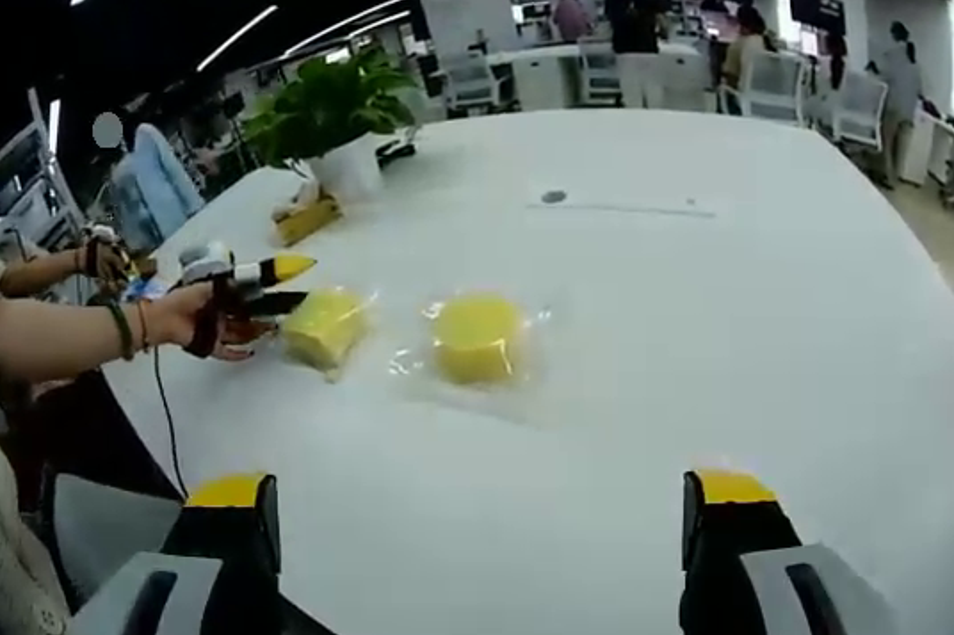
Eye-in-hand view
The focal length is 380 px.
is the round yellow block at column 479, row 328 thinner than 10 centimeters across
Yes

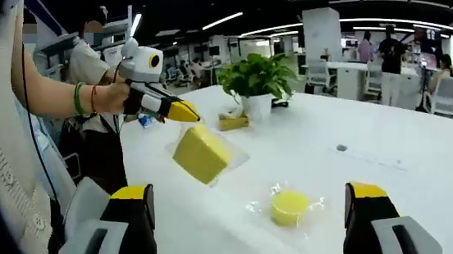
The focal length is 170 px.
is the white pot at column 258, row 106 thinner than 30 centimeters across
Yes

